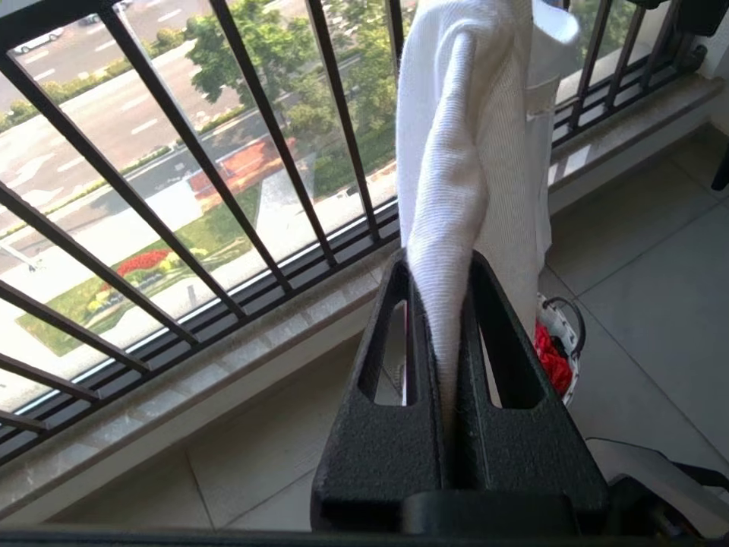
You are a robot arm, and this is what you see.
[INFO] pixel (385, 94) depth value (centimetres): 104.3
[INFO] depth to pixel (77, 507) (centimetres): 141.7
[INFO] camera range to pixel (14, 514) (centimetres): 123.3
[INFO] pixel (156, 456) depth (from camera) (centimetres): 144.8
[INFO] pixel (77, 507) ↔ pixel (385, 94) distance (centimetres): 139.7
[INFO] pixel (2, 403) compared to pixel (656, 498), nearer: pixel (656, 498)
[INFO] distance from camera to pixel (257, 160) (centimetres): 101.5
